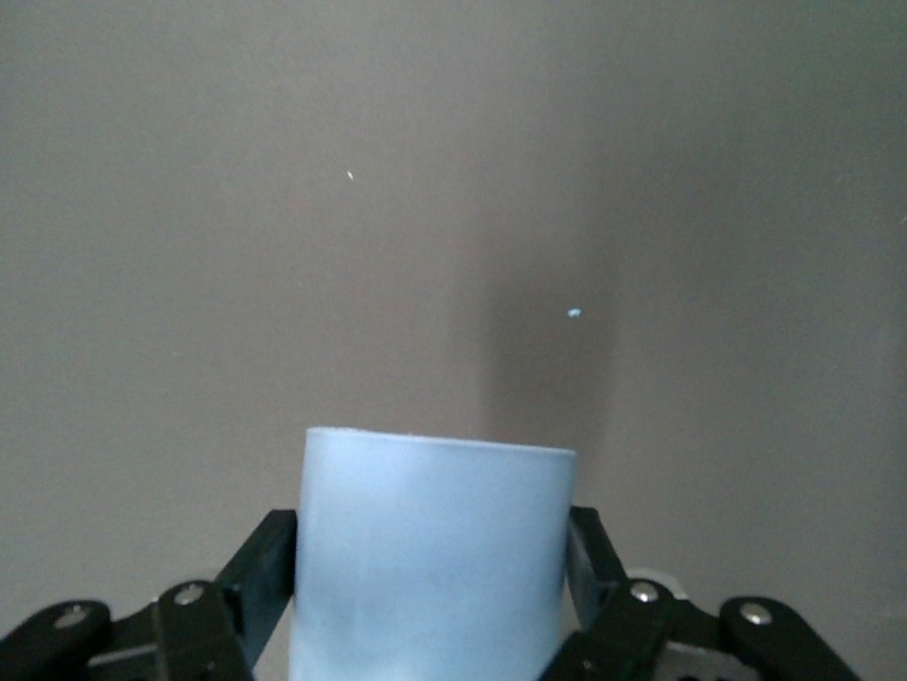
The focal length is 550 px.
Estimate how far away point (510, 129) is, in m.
0.333
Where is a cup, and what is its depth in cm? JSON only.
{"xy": [432, 539], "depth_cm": 12.3}
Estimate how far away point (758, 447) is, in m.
0.327
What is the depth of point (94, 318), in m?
0.320
